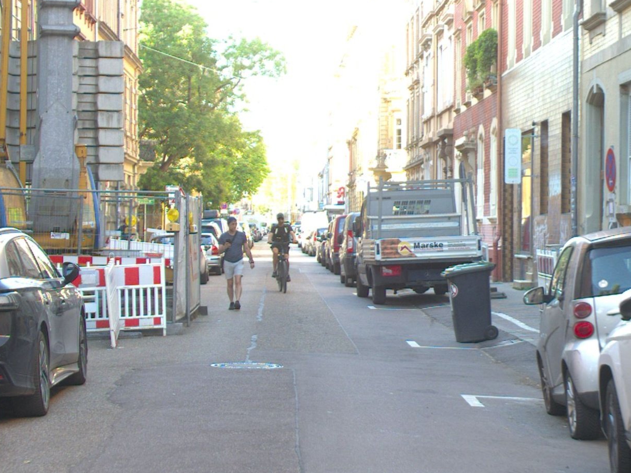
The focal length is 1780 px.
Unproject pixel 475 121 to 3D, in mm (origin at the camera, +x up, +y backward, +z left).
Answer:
(3656, -56747, -5129)

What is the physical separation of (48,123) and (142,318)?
5.71m

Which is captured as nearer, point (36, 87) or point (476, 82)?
point (36, 87)

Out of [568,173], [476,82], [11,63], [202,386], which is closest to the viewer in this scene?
[202,386]

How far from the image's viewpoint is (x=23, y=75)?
2784cm

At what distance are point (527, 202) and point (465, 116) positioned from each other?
15.4m

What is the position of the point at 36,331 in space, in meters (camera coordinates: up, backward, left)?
(-0.73, -13.86, 2.16)

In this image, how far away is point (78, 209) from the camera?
88.2 ft

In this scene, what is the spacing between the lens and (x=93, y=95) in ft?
94.7

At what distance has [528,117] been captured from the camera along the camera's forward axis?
43598 mm

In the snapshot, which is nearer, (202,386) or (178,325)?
(202,386)

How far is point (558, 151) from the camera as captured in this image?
3848 cm

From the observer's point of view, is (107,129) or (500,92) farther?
(500,92)

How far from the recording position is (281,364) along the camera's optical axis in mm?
18771

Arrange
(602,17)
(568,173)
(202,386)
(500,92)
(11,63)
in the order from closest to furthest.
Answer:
(202,386), (11,63), (602,17), (568,173), (500,92)

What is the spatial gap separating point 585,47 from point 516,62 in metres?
10.5

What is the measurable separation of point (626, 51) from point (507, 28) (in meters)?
16.2

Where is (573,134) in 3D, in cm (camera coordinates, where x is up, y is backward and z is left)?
(210, -3654, -532)

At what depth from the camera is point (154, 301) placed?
24.9 meters

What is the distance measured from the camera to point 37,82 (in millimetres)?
29143

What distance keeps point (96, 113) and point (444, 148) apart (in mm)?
37274

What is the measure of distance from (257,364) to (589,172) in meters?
16.0

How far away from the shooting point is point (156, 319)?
24732 mm
